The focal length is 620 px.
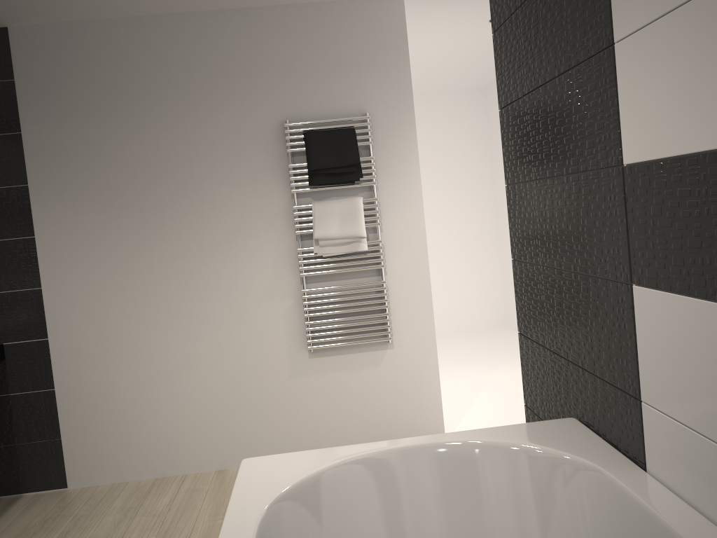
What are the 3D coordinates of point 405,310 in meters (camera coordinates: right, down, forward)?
(0.27, 0.35, 3.52)

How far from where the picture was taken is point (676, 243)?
127 cm

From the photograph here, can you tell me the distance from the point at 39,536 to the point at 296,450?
1311 millimetres

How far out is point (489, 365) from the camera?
5150mm

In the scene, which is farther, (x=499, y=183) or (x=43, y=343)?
(x=499, y=183)

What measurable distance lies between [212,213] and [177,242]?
0.25 metres

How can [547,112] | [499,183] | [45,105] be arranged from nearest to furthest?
[547,112]
[45,105]
[499,183]

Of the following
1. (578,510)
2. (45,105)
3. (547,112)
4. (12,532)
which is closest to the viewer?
(578,510)

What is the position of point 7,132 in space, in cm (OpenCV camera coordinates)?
(-188, -62, 331)

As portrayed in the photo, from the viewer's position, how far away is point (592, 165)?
5.25ft

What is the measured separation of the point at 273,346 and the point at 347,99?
1.43 metres

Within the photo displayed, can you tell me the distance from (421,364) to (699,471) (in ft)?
7.58

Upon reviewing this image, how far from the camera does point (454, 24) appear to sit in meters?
4.09

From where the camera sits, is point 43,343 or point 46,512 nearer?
point 46,512

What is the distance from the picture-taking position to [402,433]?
3554 millimetres

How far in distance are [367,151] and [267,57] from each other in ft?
2.45

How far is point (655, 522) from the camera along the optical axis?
129cm

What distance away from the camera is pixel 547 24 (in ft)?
5.87

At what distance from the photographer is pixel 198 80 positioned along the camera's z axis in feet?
11.1

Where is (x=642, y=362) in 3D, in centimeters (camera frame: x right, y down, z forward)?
(66, 27, 145)

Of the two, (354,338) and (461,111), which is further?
(461,111)

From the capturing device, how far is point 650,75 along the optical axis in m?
1.30

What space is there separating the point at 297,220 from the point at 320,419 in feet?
3.73
